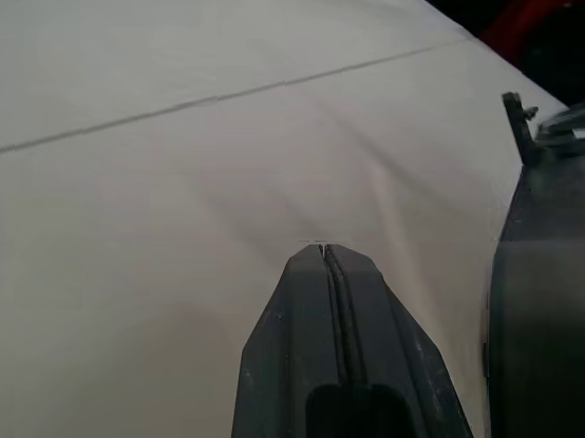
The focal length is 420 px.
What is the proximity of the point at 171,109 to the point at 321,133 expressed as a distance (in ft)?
0.277

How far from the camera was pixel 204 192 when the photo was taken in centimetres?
16.6

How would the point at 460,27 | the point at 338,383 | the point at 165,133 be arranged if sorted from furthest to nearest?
1. the point at 460,27
2. the point at 165,133
3. the point at 338,383

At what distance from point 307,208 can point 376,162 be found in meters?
0.073

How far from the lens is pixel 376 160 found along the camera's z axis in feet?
0.794

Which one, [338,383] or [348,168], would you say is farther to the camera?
[348,168]

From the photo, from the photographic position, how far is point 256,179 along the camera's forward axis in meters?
0.184

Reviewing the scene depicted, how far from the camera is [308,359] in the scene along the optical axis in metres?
0.060

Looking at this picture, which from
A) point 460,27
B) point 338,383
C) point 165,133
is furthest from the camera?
point 460,27

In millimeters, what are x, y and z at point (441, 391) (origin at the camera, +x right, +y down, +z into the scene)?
(22, 25, 60)

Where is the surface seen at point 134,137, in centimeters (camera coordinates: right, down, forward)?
(-6.4, -3.3, 16.7)

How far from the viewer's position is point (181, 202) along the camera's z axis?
6.19 inches

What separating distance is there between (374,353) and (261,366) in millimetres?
17

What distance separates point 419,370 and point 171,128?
0.155 meters

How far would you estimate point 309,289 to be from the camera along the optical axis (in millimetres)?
71

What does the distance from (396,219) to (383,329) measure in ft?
0.499

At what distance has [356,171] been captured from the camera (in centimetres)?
22.6

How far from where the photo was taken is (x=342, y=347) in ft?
0.203

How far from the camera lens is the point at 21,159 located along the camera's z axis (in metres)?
0.137

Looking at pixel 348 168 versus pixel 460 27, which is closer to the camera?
pixel 348 168

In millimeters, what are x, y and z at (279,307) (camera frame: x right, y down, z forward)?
(-2, 15, 70)

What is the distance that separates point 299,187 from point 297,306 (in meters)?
0.130

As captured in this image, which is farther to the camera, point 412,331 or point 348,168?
point 348,168
